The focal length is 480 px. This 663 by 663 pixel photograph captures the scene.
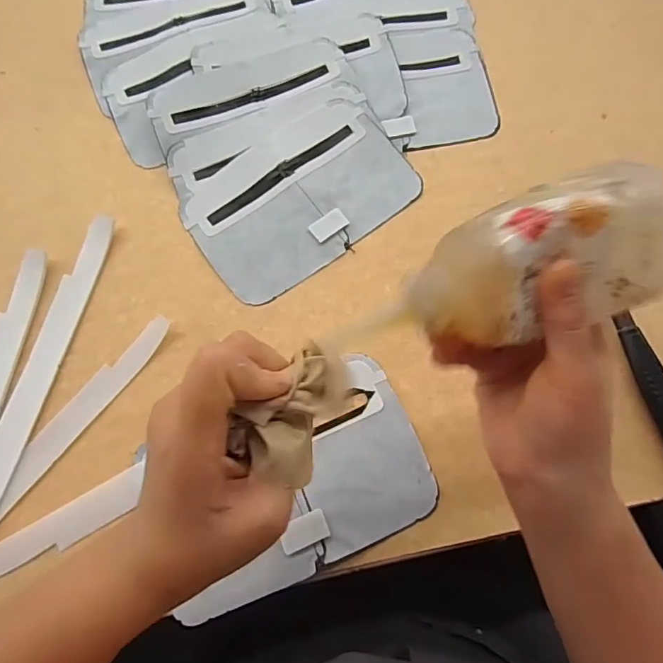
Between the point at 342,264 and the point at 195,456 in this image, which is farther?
the point at 342,264

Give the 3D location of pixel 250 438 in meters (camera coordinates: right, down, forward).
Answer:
(-0.033, 0.043, 0.196)

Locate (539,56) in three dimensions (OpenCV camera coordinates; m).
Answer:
(0.206, -0.274, 0.467)

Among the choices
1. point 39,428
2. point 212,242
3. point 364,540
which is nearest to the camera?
point 364,540

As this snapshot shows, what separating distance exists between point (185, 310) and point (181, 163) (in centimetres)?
14.1

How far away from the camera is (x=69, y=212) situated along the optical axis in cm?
42.2

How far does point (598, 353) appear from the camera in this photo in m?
0.213

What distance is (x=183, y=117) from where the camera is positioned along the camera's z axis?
438 mm

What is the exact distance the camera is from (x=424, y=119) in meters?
0.443

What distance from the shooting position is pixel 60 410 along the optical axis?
14.37 inches

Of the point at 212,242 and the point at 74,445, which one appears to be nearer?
the point at 74,445

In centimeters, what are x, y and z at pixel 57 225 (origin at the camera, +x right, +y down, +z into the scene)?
(-24.3, -9.5, 41.8)

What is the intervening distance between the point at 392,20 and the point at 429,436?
40.9 centimetres

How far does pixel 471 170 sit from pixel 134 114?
0.323m

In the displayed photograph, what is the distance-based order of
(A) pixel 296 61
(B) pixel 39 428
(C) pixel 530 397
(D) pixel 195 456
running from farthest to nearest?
1. (A) pixel 296 61
2. (B) pixel 39 428
3. (C) pixel 530 397
4. (D) pixel 195 456

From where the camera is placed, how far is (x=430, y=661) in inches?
13.66

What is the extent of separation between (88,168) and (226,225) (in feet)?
0.495

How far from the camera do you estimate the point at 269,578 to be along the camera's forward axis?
320 mm

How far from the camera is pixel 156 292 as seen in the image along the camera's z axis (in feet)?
1.295

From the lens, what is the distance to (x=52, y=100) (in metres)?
0.462

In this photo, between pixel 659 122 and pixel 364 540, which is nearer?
pixel 364 540

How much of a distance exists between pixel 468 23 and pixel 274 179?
10.40 inches

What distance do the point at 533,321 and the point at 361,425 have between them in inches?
6.87
